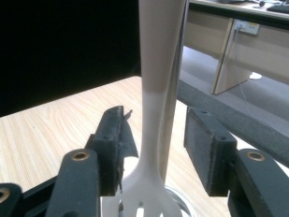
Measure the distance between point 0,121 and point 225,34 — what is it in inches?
63.86

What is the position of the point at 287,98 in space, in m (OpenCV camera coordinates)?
(1.325, -0.092, 1.928)

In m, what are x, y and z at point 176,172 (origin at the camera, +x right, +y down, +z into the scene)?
(0.064, 0.131, 0.418)

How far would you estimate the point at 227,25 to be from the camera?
5.217ft

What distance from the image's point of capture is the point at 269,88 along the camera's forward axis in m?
2.078

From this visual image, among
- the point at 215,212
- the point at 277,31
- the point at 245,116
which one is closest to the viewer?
the point at 215,212

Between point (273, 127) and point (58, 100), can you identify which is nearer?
point (58, 100)

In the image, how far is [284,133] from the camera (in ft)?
5.051

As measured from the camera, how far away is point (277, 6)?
4.742ft

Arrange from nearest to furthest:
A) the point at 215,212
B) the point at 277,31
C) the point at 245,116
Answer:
the point at 215,212 < the point at 277,31 < the point at 245,116

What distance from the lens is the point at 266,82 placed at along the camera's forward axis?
218.5 centimetres

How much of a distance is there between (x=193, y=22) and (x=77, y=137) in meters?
1.683

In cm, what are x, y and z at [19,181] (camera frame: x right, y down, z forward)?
(-24.3, 14.2, 38.2)

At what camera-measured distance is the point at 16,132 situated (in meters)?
0.494

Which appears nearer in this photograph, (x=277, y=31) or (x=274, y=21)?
(x=274, y=21)

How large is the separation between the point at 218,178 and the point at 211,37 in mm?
1849

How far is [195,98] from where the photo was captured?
1.887m

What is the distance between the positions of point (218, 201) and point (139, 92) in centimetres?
39.3

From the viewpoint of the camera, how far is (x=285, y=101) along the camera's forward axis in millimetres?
1888

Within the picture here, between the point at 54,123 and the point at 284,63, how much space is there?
1529 millimetres

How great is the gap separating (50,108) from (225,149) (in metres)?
0.587

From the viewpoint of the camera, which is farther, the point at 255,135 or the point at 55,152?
the point at 255,135

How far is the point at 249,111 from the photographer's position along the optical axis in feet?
5.736
